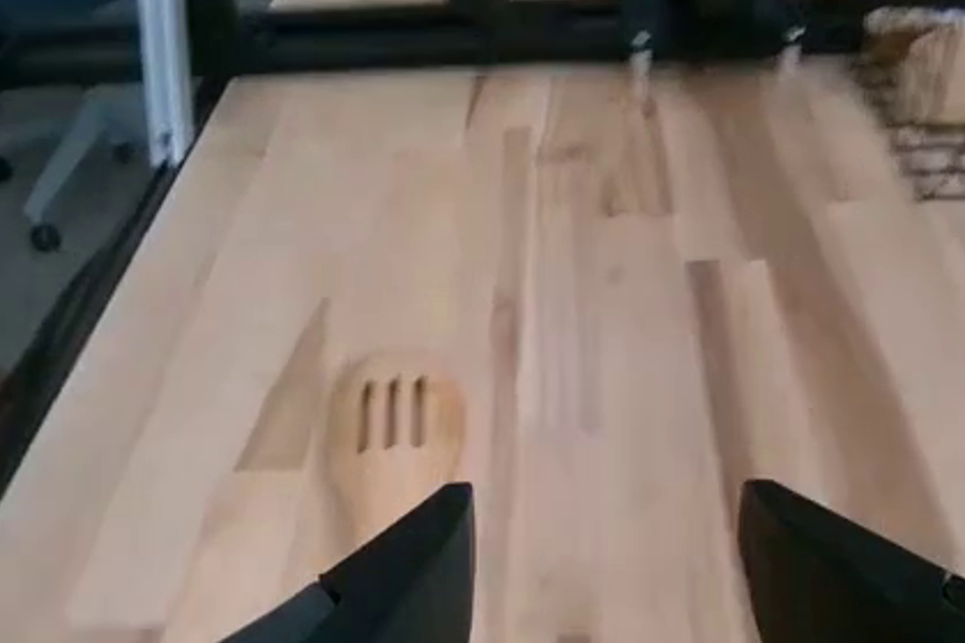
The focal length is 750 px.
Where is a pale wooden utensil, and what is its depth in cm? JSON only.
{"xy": [392, 441], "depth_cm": 33.5}
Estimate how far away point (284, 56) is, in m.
0.553
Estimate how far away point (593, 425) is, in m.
0.341
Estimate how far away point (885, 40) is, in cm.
48.9
